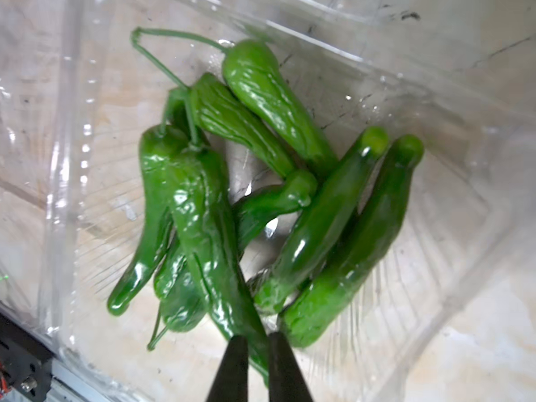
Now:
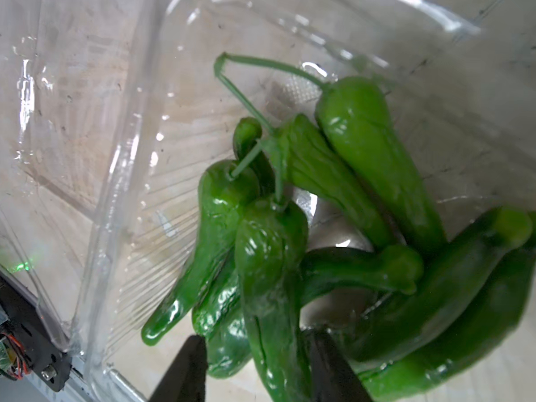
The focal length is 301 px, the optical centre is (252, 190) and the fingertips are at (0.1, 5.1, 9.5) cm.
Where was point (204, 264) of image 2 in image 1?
[155, 225]
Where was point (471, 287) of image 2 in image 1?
[356, 195]
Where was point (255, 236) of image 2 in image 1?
[179, 175]
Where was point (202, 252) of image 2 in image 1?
[150, 212]
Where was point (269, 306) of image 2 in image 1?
[202, 238]
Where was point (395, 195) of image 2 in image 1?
[292, 132]
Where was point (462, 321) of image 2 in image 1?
[359, 229]
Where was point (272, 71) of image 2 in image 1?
[188, 46]
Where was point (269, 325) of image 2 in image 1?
[208, 260]
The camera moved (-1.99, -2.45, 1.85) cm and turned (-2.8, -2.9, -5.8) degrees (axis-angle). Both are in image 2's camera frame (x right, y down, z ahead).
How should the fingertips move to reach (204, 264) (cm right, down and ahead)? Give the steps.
Match in image 1: (155, 225)
Lens distortion: small
Without the rotation = (155, 225) rotated by (2.8, 2.9, 5.8) degrees = (170, 201)
Parallax in y = 201 - 264 = -63 px
Pixels from centre = 201 - 190 = 11 px
Depth = (focal length · move down - pixels from centre · move ahead) / parallax = (301 · (-2.45) - 11 · 1.85) / (-63) = (-737.45 - 20.35) / (-63) = -757.8 / (-63) = 12.0 cm
Right of the camera ≈ -1.9 cm
Down from the camera ≈ 2.7 cm
Offset = (right, down, depth) - fingertips = (-1.9, 2.7, 12.0) - (0.1, 5.1, 9.5) = (-2.0, -2.4, 2.5) cm
Would closing now pinch that exact spot? no
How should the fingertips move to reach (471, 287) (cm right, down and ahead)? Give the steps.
Match in image 1: (356, 195)
Lens distortion: small
Without the rotation = (356, 195) rotated by (2.8, 2.9, 5.8) degrees = (373, 192)
Parallax in x = 373 - 471 = -98 px
Pixels from centre = 373 - 252 = 121 px
Depth = (focal length · move right - pixels from centre · move ahead) / parallax = (301 · (-1.99) - 121 · 1.85) / (-98) = (-598.99 - 223.85) / (-98) = -822.84 / (-98) = 8.4 cm
Right of the camera ≈ 6.1 cm
Down from the camera ≈ 2.5 cm
Offset = (right, down, depth) - fingertips = (6.1, 2.5, 8.4) - (0.1, 5.1, 9.5) = (6.0, -2.6, -1.1) cm
Would closing now pinch that exact spot? no
